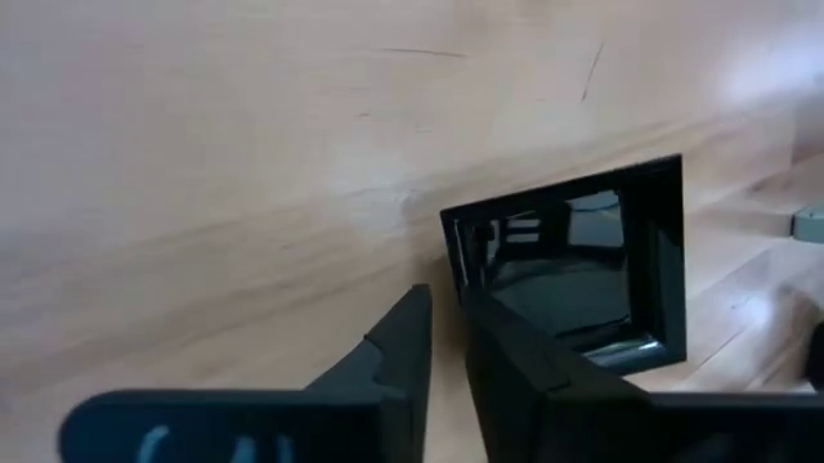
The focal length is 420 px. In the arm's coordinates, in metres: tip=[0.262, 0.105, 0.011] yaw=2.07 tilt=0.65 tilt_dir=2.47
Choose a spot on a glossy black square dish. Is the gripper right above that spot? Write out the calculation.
Glossy black square dish: at (573, 277)
Going straight down, the gripper lands at: (425, 297)
Error right in the picture ≈ 0.033 m
Error up in the picture ≈ 0.006 m
Picture right, in the arm's axes = (cos(yaw), sin(yaw)) = (cos(2.07), sin(2.07)) = (-0.479, 0.878)
Picture up, in the arm's axes = (-sin(yaw), cos(yaw)) = (-0.878, -0.479)
Move = error right · picture right + error up · picture up = 0.033 · (-0.479, 0.878) + 0.006 · (-0.878, -0.479) = (-0.021, 0.026) m
New position = tip + move = (0.262, 0.105) + (-0.021, 0.026) = (0.241, 0.131) m
Distance to move = √((-0.021)² + 0.026²) = 0.033 m
Lined up (within 0.02 m)? 0.033 ≥ 0.02, so no
